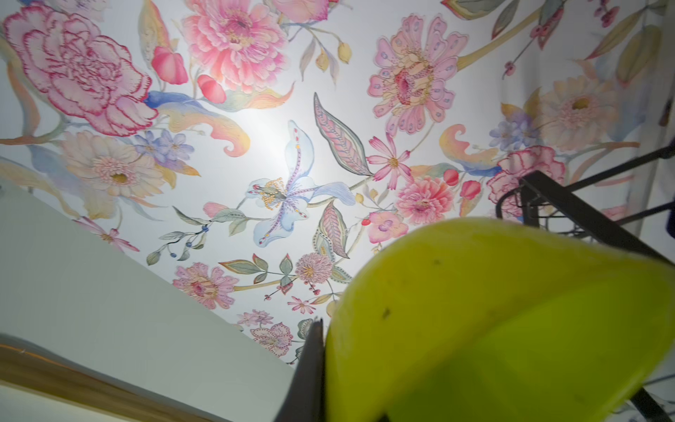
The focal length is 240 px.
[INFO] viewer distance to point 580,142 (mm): 408
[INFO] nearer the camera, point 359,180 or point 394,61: point 394,61
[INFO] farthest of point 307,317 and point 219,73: point 307,317
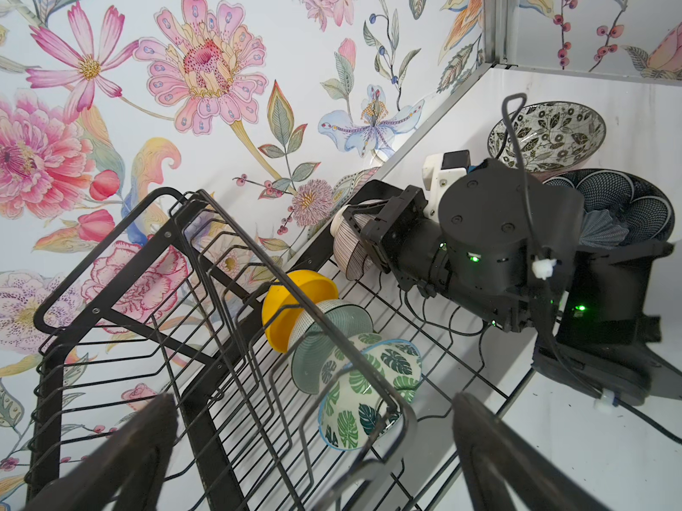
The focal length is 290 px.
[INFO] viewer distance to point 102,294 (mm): 256
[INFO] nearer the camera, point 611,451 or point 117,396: point 611,451
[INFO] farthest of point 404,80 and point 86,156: point 404,80
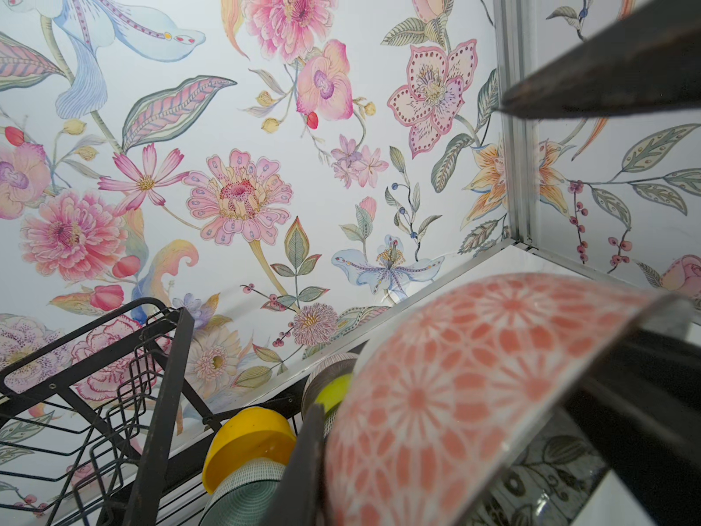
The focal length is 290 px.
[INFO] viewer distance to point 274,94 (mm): 405
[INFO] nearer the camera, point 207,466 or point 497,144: point 207,466
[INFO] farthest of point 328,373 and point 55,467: point 55,467
